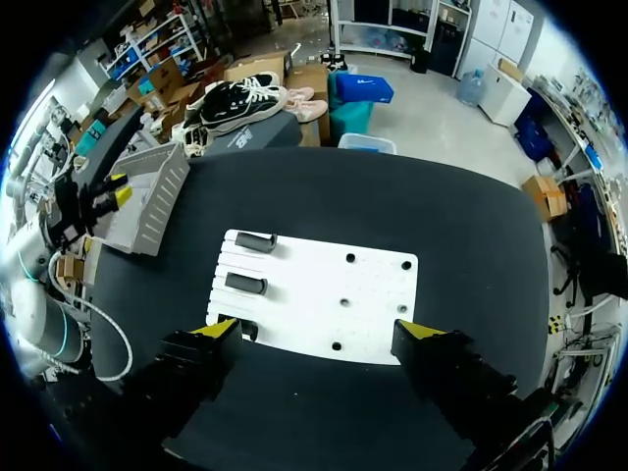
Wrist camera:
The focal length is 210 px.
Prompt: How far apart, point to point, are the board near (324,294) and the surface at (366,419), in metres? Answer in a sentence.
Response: The distance of the board near (324,294) from the surface at (366,419) is about 0.206m.

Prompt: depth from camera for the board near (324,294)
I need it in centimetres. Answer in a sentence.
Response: The estimated depth of the board near (324,294) from the camera is 27.3cm.

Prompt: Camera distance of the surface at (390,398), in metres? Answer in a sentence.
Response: The surface at (390,398) appears at a camera distance of 0.225m.

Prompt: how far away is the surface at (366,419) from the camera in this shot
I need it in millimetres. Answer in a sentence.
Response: The depth of the surface at (366,419) is 218mm.

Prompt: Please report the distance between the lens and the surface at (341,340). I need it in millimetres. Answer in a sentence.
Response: The z-distance from the camera to the surface at (341,340) is 252mm.

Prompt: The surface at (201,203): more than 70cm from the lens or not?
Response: No.

